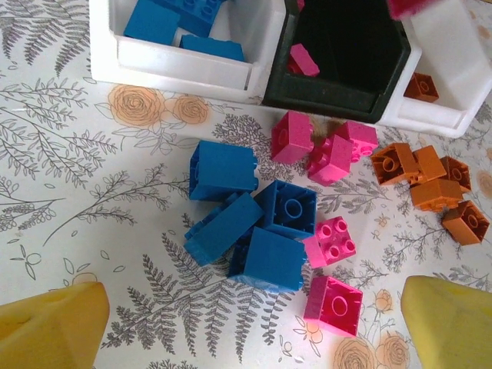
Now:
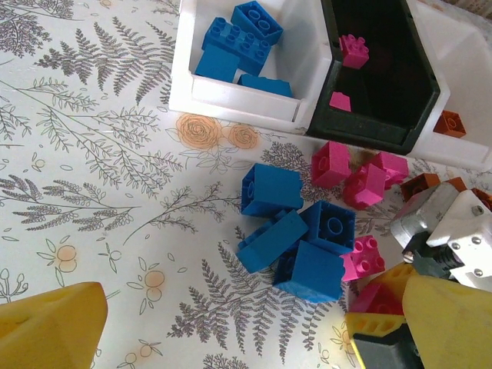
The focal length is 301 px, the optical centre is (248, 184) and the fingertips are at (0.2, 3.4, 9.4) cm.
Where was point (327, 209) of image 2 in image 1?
[283, 190]
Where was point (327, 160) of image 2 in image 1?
[287, 133]
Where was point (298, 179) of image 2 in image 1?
[252, 157]
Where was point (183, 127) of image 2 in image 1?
[117, 101]
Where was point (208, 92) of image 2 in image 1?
[139, 57]
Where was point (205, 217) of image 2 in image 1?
[146, 206]
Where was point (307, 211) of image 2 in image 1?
[262, 193]
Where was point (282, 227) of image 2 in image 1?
[232, 213]
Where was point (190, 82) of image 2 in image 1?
[114, 45]
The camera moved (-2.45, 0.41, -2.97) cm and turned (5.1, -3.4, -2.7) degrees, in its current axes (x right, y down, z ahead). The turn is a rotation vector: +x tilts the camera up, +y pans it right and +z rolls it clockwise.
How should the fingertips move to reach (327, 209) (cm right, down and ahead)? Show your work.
Same point in image 1: (283, 190)
Lens distortion: small
Without the rotation = (283, 190) rotated by (-5.1, 3.4, 2.7) degrees = (301, 219)
Disparity in x = 301 - 327 = -26 px
Pixels from centre = 301 - 248 = 53 px
Depth = (focal length * move right - pixels from centre * move ahead) / disparity = (301 * (-2.45) - 53 * (-2.97)) / (-26) = (-737.45 - (-157.41)) / (-26) = -580.04 / (-26) = 22.3 cm
Right of the camera = (x - centre x) * depth / focal length = (327 - 248) * 22.3 / 301 = 5.9 cm
Down from the camera = (y - centre y) * depth / focal length = (209 - 184) * 22.3 / 301 = 1.9 cm
Offset = (right, down, depth) - fingertips = (5.9, 1.9, 22.3) - (0.2, 3.4, 9.4) = (5.7, -1.5, 12.9) cm
Between the fingers? no
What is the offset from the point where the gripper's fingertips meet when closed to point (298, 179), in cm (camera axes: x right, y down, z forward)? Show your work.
Same point in image 1: (252, 157)
Lens distortion: small
Without the rotation = (252, 157) rotated by (-5.1, 3.4, 2.7) degrees = (270, 184)
Disparity in x = 270 - 298 = -28 px
Pixels from centre = 270 - 248 = 22 px
Depth = (focal length * move right - pixels from centre * move ahead) / disparity = (301 * (-2.45) - 22 * (-2.97)) / (-28) = (-737.45 - (-65.34)) / (-28) = -672.11 / (-28) = 24.0 cm
Right of the camera = (x - centre x) * depth / focal length = (298 - 248) * 24.0 / 301 = 4.0 cm
Down from the camera = (y - centre y) * depth / focal length = (179 - 184) * 24.0 / 301 = -0.4 cm
Offset = (right, down, depth) - fingertips = (4.0, -0.4, 24.0) - (0.2, 3.4, 9.4) = (3.8, -3.8, 14.6) cm
Between the fingers? no
